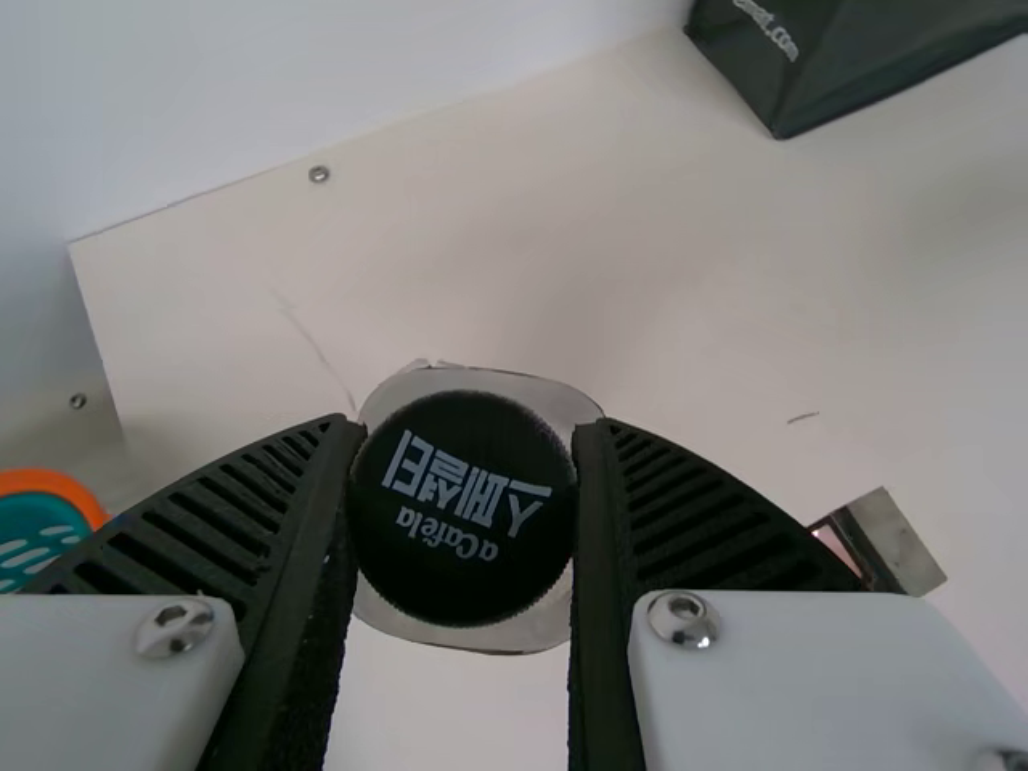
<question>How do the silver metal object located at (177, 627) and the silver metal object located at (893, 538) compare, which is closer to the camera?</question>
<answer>the silver metal object located at (177, 627)</answer>
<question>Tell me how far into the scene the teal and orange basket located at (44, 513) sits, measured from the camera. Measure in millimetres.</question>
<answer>322 mm</answer>
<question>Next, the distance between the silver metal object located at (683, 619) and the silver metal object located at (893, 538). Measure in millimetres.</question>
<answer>359 mm</answer>
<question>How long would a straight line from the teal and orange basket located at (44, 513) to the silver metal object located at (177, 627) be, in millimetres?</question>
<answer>333 mm</answer>
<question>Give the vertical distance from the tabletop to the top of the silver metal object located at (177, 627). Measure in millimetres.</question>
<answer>292 mm</answer>
